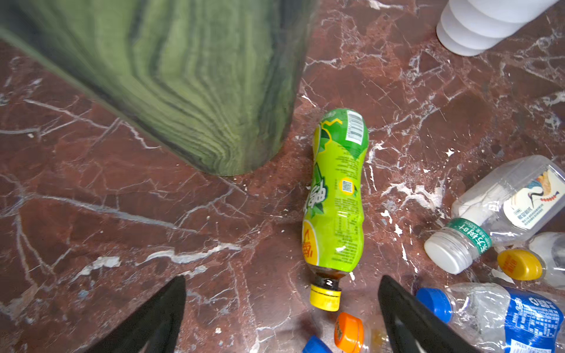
Distance from the fingertips to the blue-capped bottle seen at (507, 320): 0.27 metres.
For the jaws to reach the blue cap seen at (432, 297), they need to travel 0.17 metres right, 0.12 metres down and 0.07 metres forward.
The gripper-frame move from the fingertips to the wavy green bin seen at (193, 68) is 0.04 metres left, 0.09 metres up and 0.05 metres forward.
